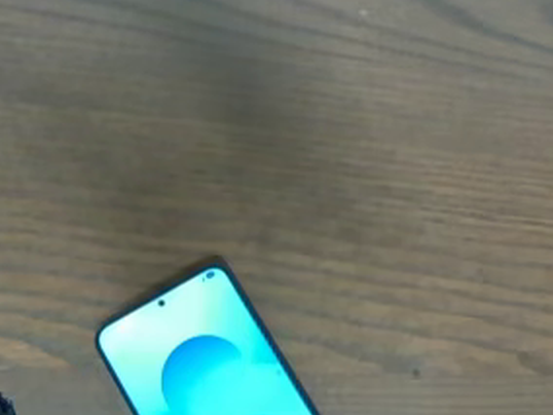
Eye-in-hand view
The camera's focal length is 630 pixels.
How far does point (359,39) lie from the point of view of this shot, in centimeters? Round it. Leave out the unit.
41
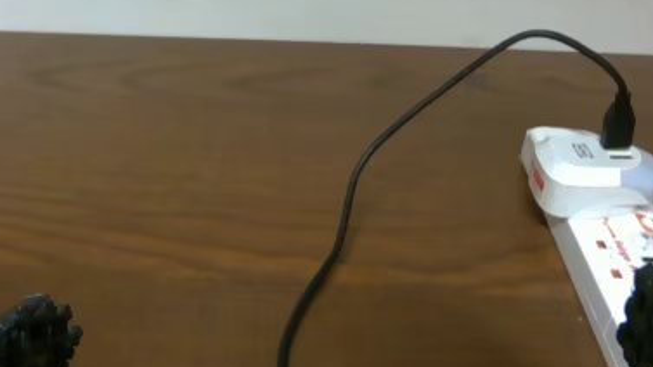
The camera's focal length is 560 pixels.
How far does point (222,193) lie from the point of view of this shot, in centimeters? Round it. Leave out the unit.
40
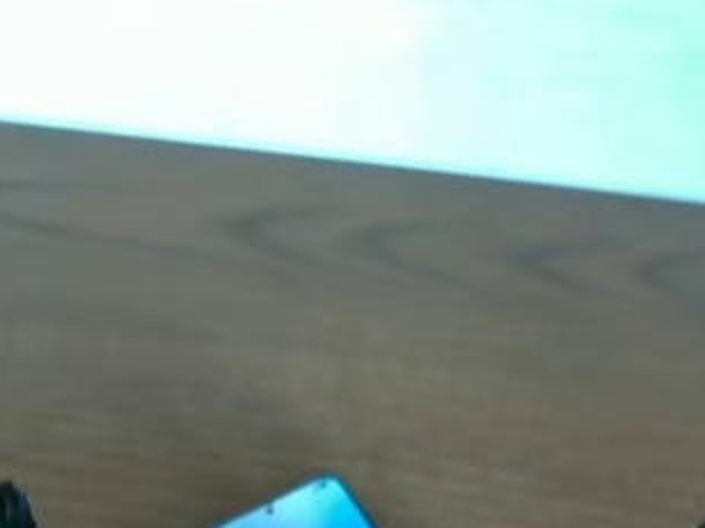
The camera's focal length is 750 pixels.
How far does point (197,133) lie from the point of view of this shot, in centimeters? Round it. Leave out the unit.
58
